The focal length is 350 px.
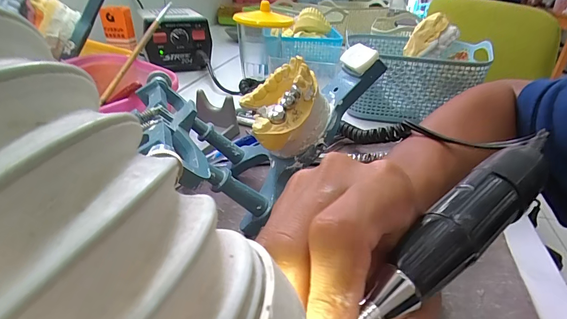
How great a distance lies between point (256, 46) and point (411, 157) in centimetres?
32.1

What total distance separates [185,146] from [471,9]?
0.839 m

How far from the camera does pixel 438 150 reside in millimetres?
255

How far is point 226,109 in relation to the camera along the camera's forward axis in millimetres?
365

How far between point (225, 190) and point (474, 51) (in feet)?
1.270

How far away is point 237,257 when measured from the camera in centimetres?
6.9

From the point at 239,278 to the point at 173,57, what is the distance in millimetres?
553

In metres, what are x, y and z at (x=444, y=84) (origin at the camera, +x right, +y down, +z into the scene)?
(0.180, -0.084, 0.388)

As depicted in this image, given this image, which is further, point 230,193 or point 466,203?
point 230,193

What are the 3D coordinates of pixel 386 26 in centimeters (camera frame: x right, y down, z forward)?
(19.4, -25.2, 65.5)

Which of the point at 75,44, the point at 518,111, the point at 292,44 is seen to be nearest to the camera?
the point at 518,111

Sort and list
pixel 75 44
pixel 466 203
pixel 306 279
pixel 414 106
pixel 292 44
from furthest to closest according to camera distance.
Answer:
pixel 292 44
pixel 414 106
pixel 75 44
pixel 466 203
pixel 306 279

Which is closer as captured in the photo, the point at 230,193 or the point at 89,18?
the point at 230,193

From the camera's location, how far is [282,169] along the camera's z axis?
0.796 feet

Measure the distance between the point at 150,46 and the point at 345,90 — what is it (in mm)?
410

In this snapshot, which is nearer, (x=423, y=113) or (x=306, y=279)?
(x=306, y=279)

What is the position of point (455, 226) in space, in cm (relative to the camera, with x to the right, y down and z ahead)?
(6.8, 2.7, 13.8)

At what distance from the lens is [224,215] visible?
0.835 feet

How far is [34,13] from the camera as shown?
1.058 ft

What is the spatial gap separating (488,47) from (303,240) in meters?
0.400

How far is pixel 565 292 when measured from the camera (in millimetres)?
216

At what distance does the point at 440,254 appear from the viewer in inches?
5.19

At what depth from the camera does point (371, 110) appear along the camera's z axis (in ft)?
1.380
